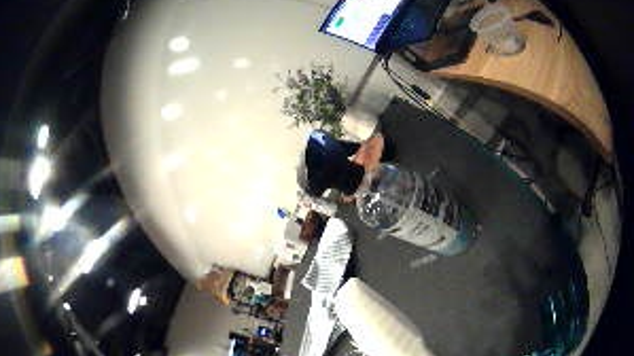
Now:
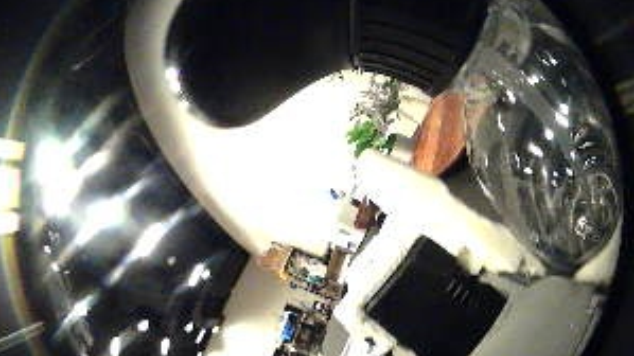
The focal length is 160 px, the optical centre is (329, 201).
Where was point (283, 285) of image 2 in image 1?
[224, 311]
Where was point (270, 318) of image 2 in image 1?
[215, 348]
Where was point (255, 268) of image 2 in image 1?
[194, 294]
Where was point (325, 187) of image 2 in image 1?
[269, 204]
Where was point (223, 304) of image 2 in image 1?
[164, 335]
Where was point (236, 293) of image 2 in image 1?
[175, 324]
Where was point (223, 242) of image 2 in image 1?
[158, 266]
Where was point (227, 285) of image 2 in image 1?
[165, 315]
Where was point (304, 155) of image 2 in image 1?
[253, 178]
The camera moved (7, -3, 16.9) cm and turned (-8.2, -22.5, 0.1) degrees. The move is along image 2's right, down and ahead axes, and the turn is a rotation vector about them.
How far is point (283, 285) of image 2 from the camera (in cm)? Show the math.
Match in image 1: (224, 311)
Lens distortion: too large to triangulate
Depth by eye ~ 529.5 cm
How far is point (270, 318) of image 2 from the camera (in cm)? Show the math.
Match in image 1: (215, 348)
Lens distortion: too large to triangulate
Depth by eye ~ 438.8 cm
